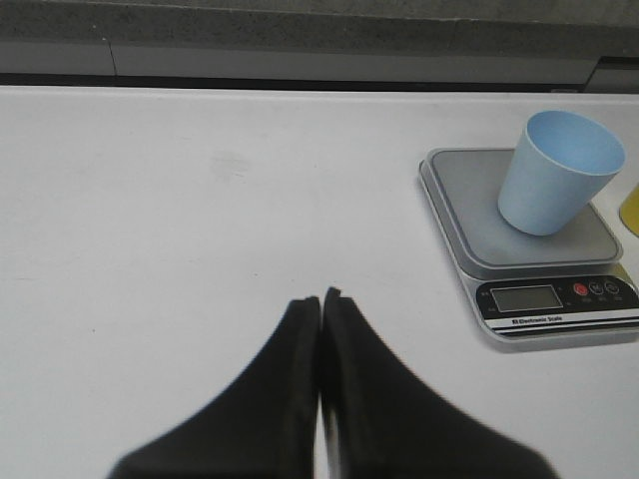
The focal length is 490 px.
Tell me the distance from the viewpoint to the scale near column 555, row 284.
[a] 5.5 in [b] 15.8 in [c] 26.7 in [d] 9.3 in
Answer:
b
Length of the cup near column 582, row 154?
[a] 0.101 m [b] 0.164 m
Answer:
a
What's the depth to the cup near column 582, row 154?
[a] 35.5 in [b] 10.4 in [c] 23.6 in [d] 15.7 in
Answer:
d
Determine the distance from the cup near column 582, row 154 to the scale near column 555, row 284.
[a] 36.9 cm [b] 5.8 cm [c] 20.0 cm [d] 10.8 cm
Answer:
d
